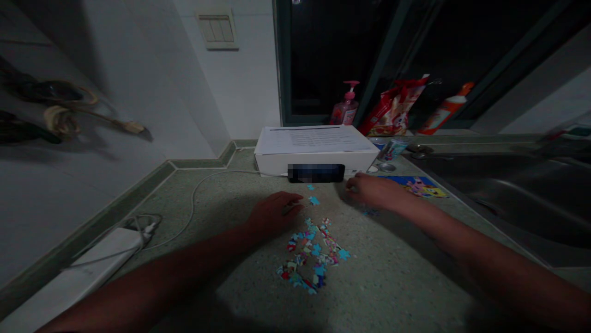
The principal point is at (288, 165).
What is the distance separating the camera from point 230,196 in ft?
1.34

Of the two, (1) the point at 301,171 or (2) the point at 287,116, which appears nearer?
(1) the point at 301,171

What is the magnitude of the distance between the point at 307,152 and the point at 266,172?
0.15 metres

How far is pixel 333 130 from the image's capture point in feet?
1.66

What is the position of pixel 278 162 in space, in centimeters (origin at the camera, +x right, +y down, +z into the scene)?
(-2.8, -1.3, 41.7)

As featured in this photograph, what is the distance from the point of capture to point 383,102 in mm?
535

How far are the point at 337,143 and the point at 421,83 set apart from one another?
42.1 cm

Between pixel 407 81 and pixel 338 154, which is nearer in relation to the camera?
pixel 338 154

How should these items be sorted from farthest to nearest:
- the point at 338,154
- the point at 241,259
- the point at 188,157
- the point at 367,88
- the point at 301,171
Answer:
the point at 367,88
the point at 188,157
the point at 301,171
the point at 338,154
the point at 241,259

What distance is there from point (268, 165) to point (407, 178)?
0.44m

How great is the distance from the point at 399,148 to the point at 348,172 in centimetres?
21.3

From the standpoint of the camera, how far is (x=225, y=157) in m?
0.54

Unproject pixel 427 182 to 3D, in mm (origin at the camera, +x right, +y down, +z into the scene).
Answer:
(427, 69, 436)

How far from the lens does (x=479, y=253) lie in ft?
0.65

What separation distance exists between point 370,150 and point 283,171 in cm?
25.6

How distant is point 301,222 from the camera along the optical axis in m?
0.34

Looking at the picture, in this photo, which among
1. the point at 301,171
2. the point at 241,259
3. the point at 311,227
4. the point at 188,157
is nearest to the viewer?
the point at 241,259

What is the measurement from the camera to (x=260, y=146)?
1.354 ft

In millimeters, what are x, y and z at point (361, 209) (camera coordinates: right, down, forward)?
(185, 145, 359)

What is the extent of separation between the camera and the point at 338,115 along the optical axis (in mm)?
551

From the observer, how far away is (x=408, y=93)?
48.5 centimetres

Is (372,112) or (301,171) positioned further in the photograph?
(372,112)

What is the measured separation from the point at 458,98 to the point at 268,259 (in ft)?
2.88
